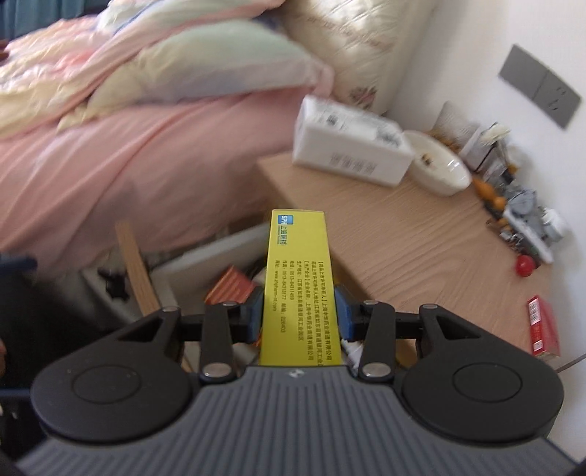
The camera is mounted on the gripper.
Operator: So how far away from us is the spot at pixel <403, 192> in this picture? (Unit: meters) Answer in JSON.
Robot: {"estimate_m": 0.337}
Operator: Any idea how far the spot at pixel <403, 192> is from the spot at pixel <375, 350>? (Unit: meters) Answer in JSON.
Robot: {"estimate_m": 0.308}
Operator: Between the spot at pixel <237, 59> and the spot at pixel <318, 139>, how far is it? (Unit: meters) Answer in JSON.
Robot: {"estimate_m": 0.210}
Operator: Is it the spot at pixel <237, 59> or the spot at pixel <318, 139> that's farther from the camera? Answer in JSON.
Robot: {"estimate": "spot at pixel <237, 59>"}
